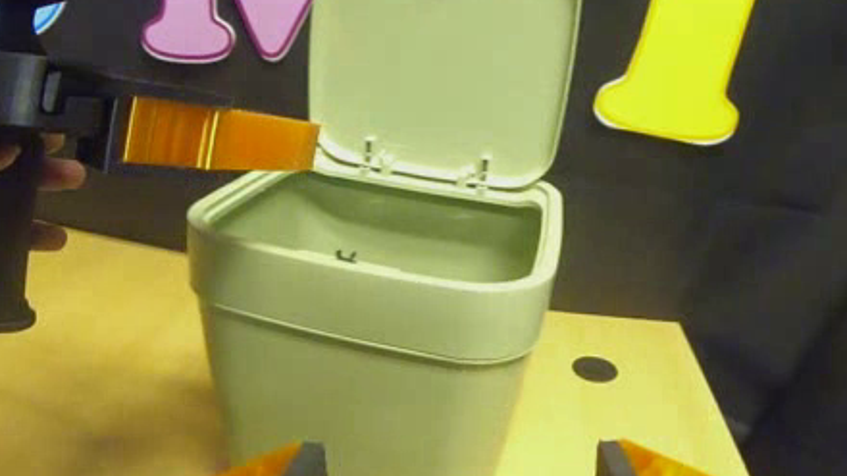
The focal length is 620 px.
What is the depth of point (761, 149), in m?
0.631
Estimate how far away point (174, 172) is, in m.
0.716
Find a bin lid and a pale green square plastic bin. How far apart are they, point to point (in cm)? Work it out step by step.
Bin lid: at (449, 6), depth ≈ 41.6 cm
Pale green square plastic bin: at (407, 343), depth ≈ 27.3 cm
Gap across the image ≈ 22.6 cm
Depth gap = 41.6 - 27.3 = 14.3 cm
Straight-line distance = sqrt(gap across the image^2 + depth gap^2) = sqrt(22.6^2 + 14.3^2) = 26.7 cm
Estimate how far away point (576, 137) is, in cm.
64.0
